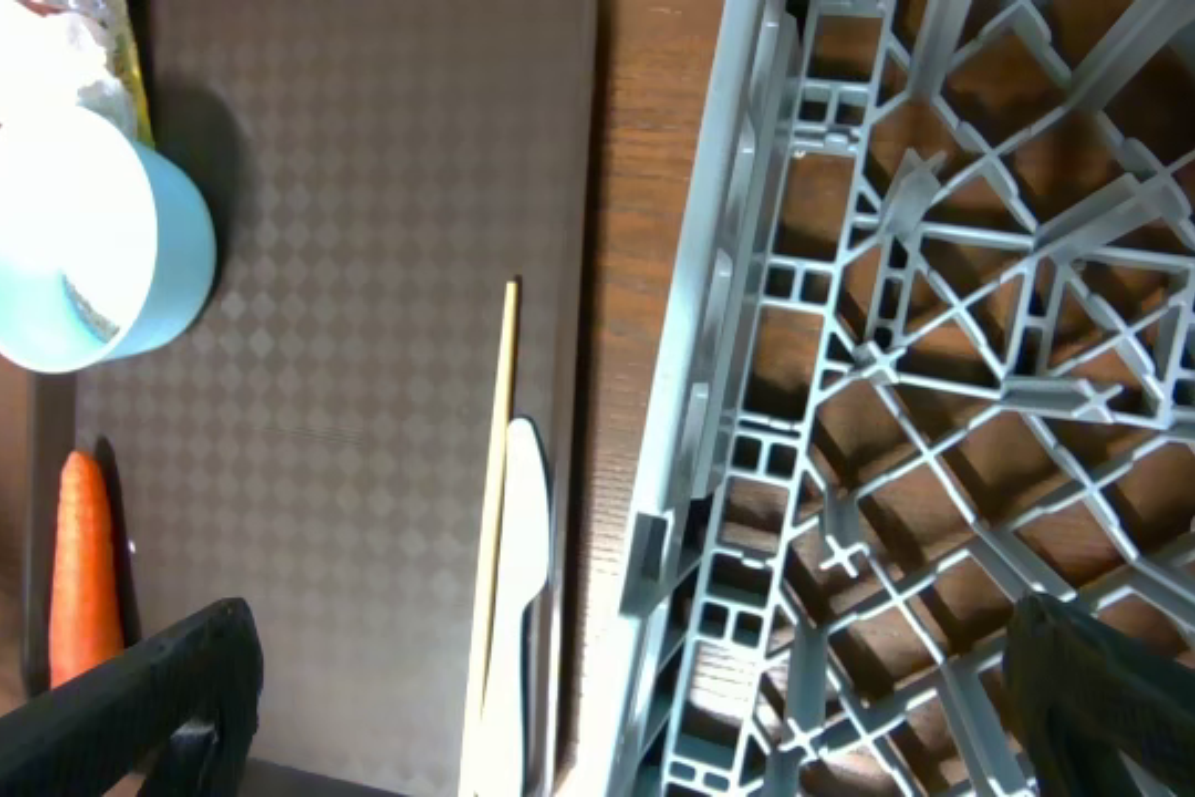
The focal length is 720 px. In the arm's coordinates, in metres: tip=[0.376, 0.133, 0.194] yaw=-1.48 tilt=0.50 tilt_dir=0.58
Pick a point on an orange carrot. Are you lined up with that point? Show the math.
Orange carrot: at (82, 643)
Where the gripper would land: (766, 488)
Error right in the image ≈ -0.332 m
Error up in the image ≈ -0.088 m
Image right, in the arm's axes = (cos(yaw), sin(yaw)) = (cos(-1.48), sin(-1.48)) = (0.091, -0.996)
Image up, in the arm's axes = (-sin(yaw), cos(yaw)) = (0.996, 0.091)
Move = error right × image right + error up × image up = -0.332 × (0.091, -0.996) + (-0.088) × (0.996, 0.091) = (-0.118, 0.323) m
Target = tip + move = (0.376, 0.133) + (-0.118, 0.323) = (0.258, 0.456) m
Length of the move = √((-0.118)² + 0.323²) = 0.344 m
Lined up (within 0.02 m)? 0.344 ≥ 0.02, so no
